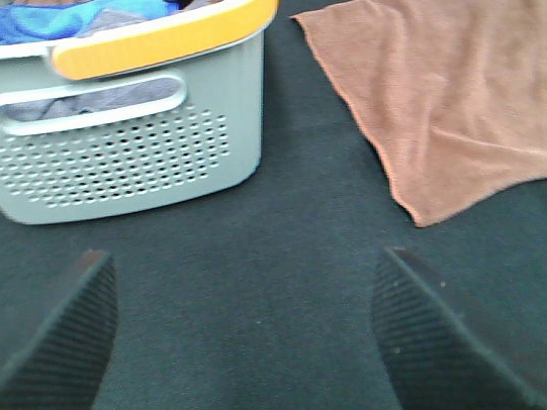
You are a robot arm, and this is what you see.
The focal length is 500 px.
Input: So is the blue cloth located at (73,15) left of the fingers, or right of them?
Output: left
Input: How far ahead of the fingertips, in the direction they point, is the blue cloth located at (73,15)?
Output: 0.417 m
